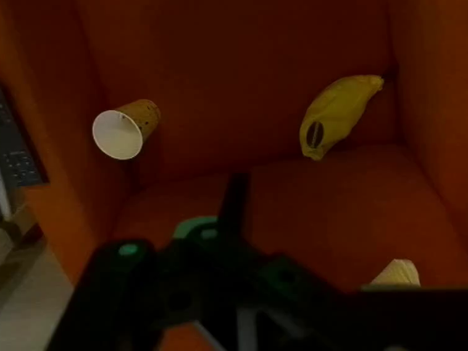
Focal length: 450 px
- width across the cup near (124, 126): 11.3 centimetres
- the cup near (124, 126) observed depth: 77.7 centimetres
